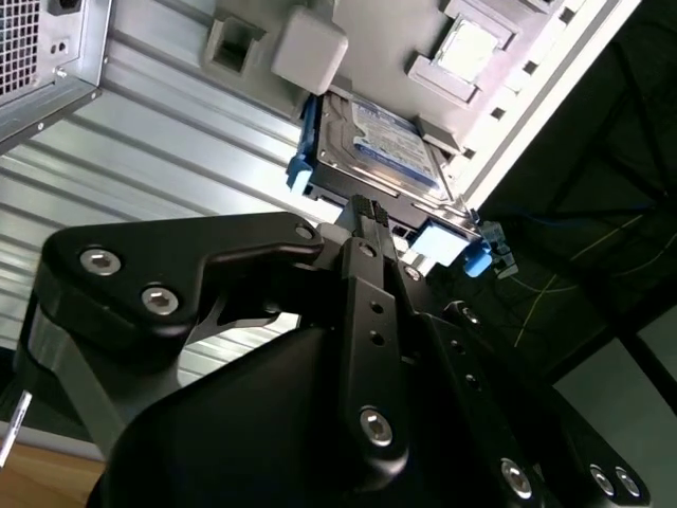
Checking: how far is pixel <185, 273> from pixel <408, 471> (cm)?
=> about 5 cm
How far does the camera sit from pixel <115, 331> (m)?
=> about 0.07 m
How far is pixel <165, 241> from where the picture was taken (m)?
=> about 0.09 m
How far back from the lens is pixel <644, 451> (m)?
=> about 1.37 m
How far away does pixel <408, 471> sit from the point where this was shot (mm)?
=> about 68 mm
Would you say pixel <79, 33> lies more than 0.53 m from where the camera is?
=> nope
